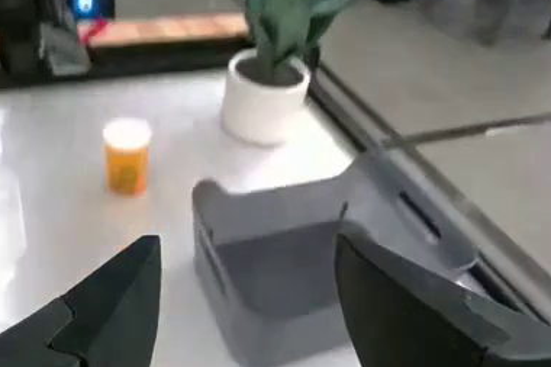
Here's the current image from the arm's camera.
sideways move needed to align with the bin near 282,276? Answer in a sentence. The left-right offset of the bin near 282,276 with respect to the end effector is 0.047 meters right.
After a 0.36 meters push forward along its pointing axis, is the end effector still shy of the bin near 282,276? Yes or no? no
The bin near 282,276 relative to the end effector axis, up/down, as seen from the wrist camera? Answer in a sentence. The gripper's vertical error to the bin near 282,276, expressed in its own frame, is 0.170 meters down.
